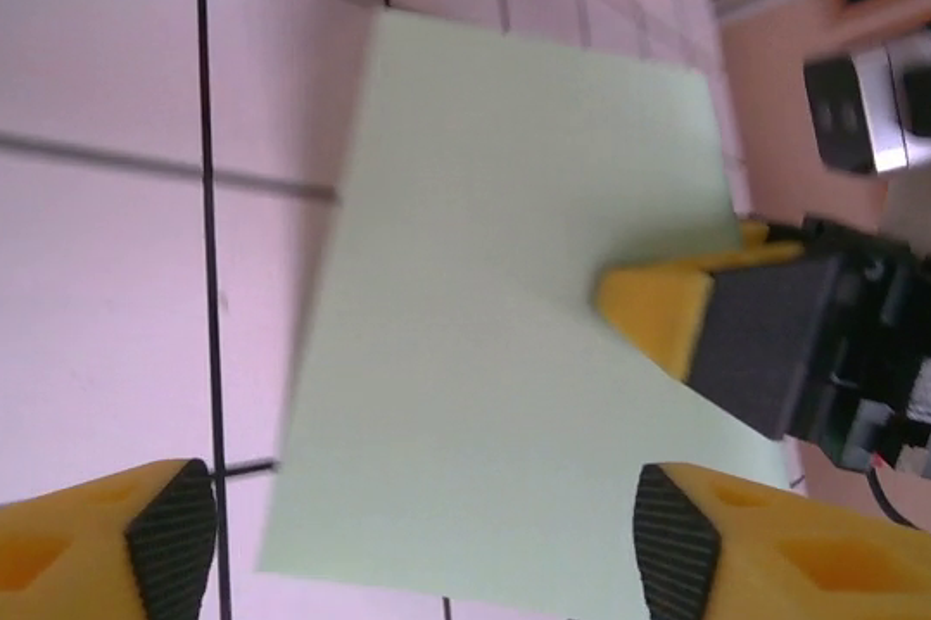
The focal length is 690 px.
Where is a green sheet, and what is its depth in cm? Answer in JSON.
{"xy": [474, 430], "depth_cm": 23.3}
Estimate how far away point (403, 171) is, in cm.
24.9
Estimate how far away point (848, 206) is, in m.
0.67
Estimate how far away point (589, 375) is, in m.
0.23
